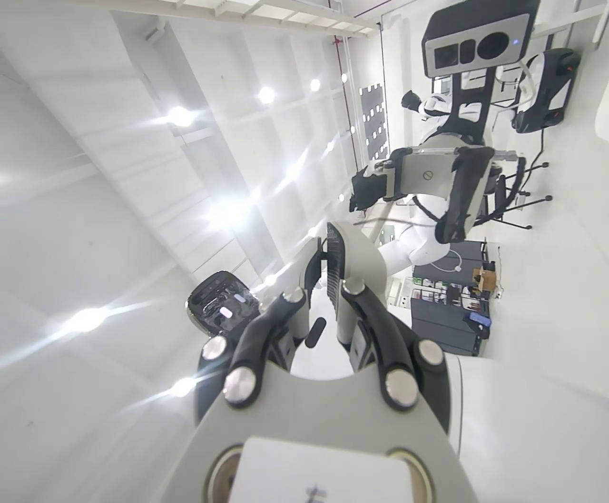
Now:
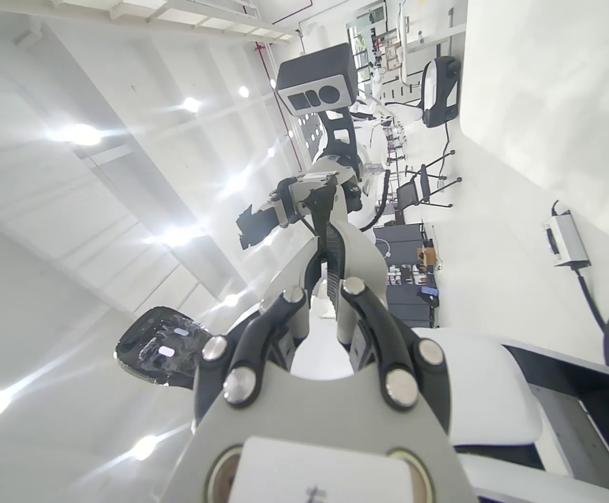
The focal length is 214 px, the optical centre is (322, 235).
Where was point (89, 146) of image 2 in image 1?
[183, 127]
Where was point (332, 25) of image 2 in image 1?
[417, 16]
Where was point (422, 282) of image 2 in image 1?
[473, 307]
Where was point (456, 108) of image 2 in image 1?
[563, 112]
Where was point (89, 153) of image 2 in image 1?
[181, 132]
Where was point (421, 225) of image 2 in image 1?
[484, 244]
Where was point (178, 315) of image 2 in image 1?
[238, 282]
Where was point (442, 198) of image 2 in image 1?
[520, 217]
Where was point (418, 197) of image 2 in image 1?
[488, 211]
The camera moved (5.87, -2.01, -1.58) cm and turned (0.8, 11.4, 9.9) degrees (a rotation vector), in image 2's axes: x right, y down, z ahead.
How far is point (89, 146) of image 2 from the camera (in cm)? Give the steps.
Same point in image 1: (183, 127)
Lens distortion: small
Without the rotation = (183, 127) rotated by (-0.8, -11.4, -9.9) degrees = (93, 145)
Parallax in x = 93 - 89 = 4 px, too small to triangulate
Depth by eye ~ 320.6 cm
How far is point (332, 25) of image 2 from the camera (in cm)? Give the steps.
Same point in image 1: (417, 16)
Lens distortion: small
Without the rotation = (417, 16) rotated by (-0.8, -11.4, -9.9) degrees = (333, 23)
Parallax in y = 23 - 25 = -2 px, too small to triangulate
Depth by eye ~ 581.1 cm
